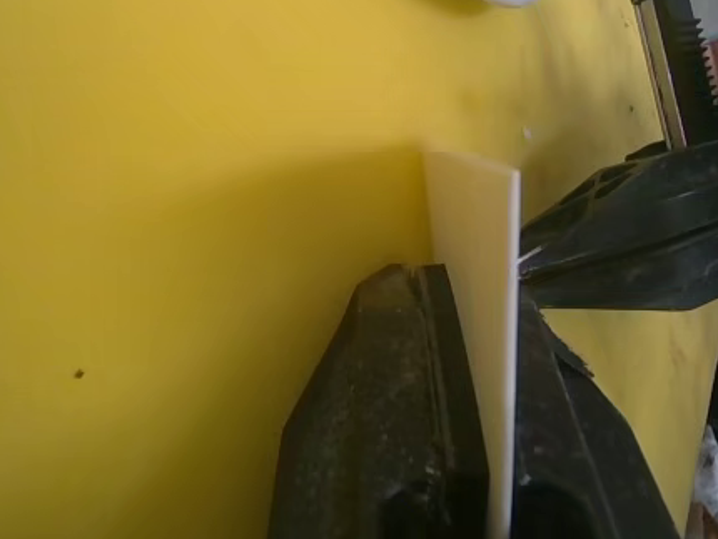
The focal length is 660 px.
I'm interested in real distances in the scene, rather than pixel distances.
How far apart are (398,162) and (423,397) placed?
50 millimetres

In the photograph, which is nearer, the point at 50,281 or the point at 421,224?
the point at 50,281

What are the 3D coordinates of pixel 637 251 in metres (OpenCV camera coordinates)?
(0.050, -0.003, 0.119)

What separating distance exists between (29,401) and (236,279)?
1.01 inches

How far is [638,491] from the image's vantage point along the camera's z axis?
0.198 ft

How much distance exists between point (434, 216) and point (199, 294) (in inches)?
1.47

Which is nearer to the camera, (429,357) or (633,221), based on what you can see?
(429,357)

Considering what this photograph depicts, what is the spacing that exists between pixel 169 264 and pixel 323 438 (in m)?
0.026

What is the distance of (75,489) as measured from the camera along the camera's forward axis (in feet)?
0.215

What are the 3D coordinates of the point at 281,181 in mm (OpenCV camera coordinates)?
(-10, -12, 86)

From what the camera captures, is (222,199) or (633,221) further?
(633,221)

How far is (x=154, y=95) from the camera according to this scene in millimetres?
74

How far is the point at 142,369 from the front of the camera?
70 mm

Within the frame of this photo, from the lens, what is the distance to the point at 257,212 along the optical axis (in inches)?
3.25

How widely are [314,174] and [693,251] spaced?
0.078 meters

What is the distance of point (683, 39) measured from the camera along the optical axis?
153 millimetres

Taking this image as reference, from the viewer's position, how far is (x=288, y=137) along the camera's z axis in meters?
0.088

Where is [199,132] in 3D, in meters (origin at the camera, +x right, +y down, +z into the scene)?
(-0.019, -0.016, 0.078)

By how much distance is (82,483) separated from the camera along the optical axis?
66 mm

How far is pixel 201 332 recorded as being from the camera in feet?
0.247
